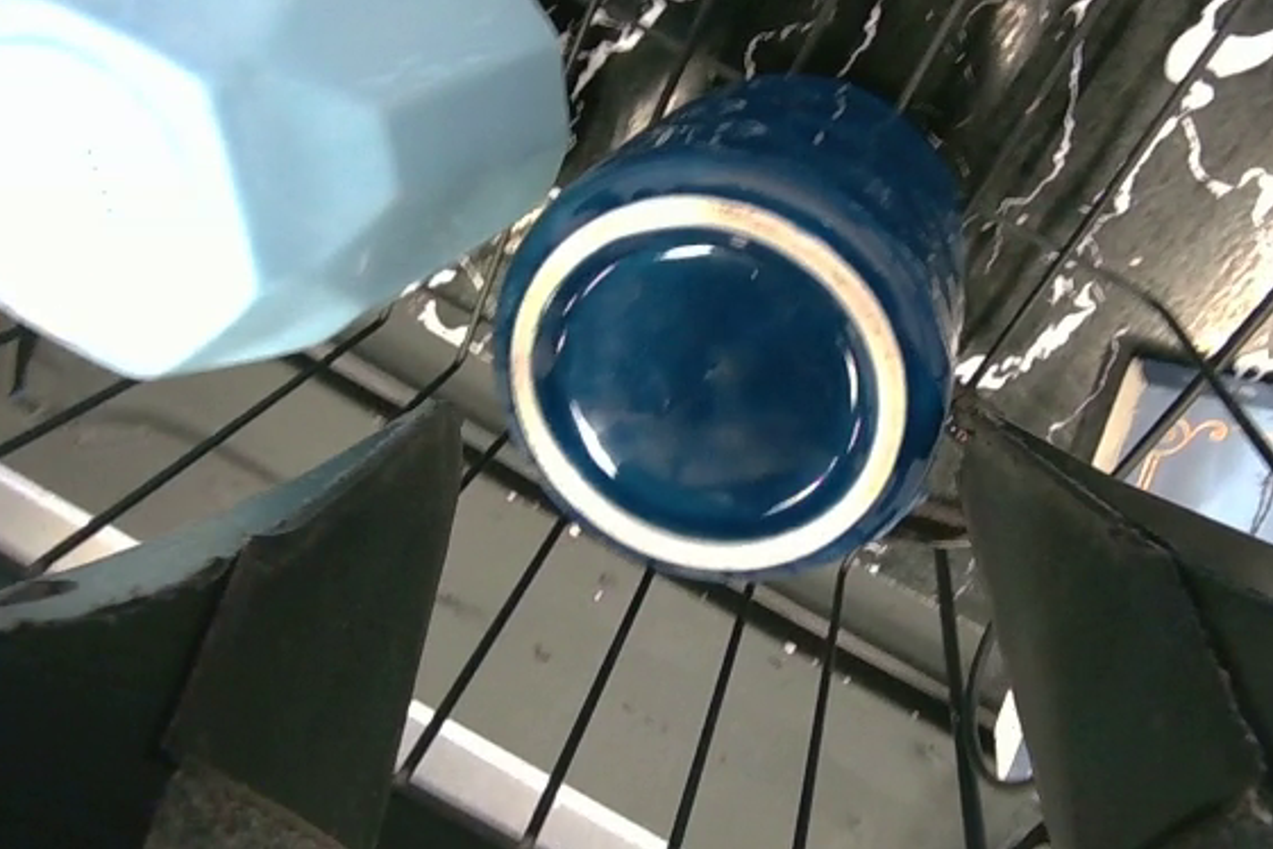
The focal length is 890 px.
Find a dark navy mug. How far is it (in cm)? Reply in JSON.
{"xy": [734, 307], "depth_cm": 14.7}
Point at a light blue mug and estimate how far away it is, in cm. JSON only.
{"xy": [243, 137], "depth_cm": 13.2}
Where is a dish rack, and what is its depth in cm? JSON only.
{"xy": [1051, 14], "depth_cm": 21.7}
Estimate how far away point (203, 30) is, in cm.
13.2
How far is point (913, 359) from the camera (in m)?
0.141
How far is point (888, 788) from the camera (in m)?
0.321
